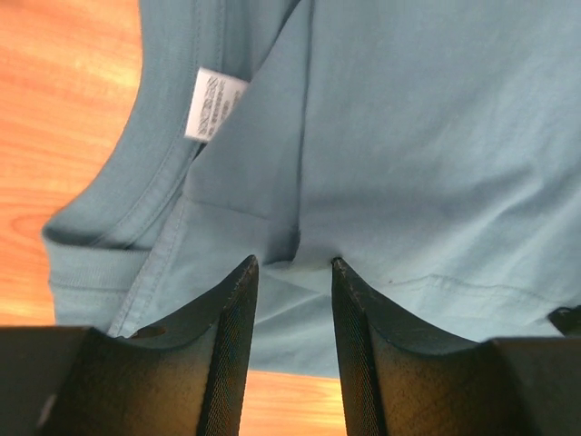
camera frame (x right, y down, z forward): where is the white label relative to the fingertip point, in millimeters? [-28, -68, -18]
